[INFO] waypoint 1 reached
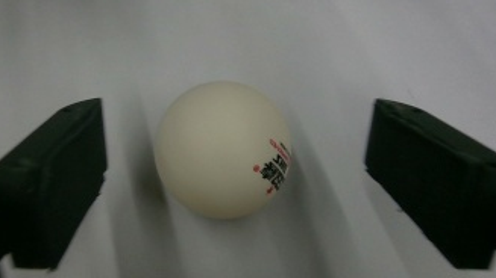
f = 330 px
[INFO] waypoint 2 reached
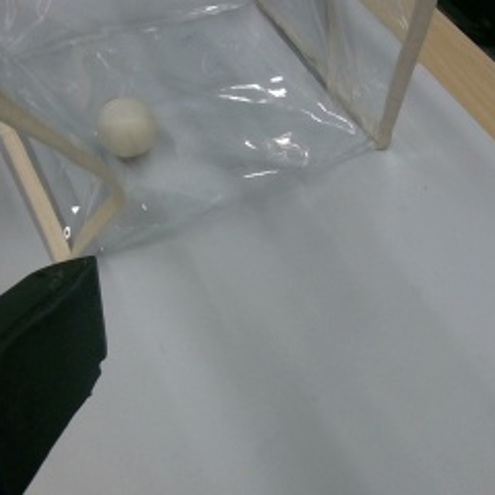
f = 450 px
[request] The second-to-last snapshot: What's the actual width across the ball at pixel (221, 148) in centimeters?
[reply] 3.8 cm.
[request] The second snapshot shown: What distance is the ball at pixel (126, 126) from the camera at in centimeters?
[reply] 30.6 cm.
